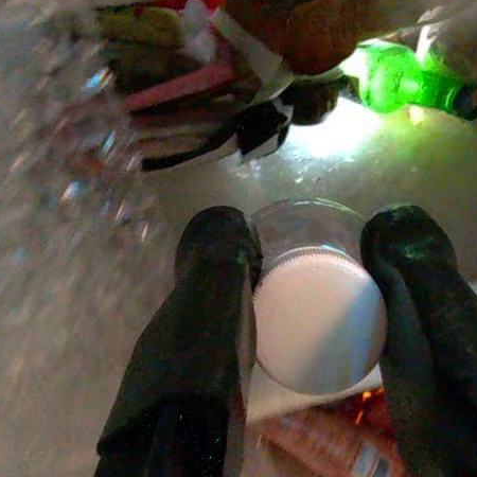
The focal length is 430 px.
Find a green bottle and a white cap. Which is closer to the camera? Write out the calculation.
Green bottle: at (391, 76), depth ≈ 38.9 cm
White cap: at (318, 302), depth ≈ 8.0 cm
Depths: 8.0 < 38.9
Answer: white cap
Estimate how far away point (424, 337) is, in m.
0.065
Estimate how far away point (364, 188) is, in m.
0.306
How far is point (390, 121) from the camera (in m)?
0.396
